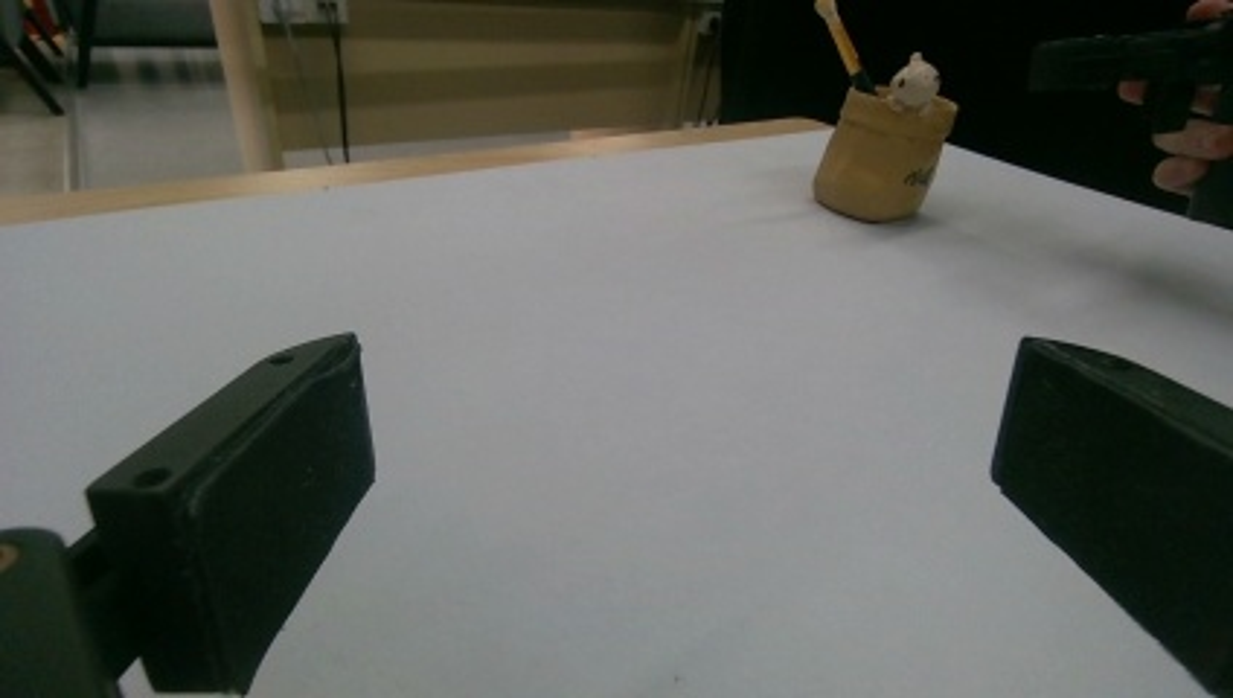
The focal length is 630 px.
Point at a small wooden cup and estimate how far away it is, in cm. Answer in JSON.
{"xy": [885, 149], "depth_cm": 41.0}
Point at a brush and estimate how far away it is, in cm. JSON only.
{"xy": [859, 79], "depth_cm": 41.2}
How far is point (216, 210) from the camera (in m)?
0.340
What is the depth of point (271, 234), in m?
0.325
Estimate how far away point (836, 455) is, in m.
0.230
